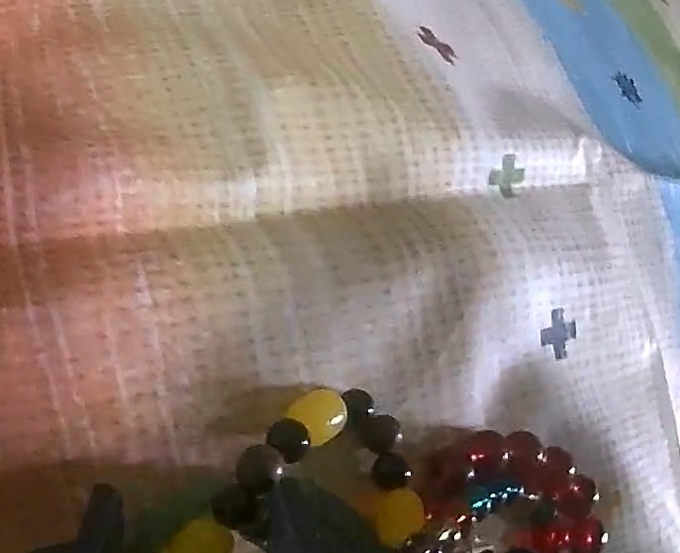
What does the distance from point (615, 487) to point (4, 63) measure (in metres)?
0.223

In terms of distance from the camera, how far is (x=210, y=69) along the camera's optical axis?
16.6cm

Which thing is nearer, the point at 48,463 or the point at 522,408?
the point at 48,463

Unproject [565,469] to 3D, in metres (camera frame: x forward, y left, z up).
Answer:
(0.166, -0.069, -0.054)

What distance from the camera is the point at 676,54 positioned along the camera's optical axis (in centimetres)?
36.7

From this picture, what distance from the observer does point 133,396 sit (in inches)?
4.84

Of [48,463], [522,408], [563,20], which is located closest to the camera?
[48,463]

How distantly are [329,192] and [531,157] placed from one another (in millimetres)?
87

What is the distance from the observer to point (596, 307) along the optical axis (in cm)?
19.9

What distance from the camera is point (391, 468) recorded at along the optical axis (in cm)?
14.2

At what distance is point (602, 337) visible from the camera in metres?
0.197

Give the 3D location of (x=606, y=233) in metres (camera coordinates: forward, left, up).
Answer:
(0.215, -0.102, 0.018)

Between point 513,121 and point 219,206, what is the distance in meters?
0.122

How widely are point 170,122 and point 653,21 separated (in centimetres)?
38.3

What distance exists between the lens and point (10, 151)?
0.427 feet

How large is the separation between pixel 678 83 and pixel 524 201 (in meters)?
0.240

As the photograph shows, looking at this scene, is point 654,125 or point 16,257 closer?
point 16,257

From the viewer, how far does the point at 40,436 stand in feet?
0.361

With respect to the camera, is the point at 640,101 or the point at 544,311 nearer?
the point at 544,311

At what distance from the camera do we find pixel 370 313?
0.515 feet

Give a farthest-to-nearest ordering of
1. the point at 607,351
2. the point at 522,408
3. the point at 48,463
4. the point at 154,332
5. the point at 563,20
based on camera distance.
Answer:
the point at 563,20, the point at 607,351, the point at 522,408, the point at 154,332, the point at 48,463

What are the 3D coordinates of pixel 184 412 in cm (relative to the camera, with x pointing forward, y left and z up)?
(12.7, 3.3, -2.9)

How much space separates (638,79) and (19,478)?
0.345 metres
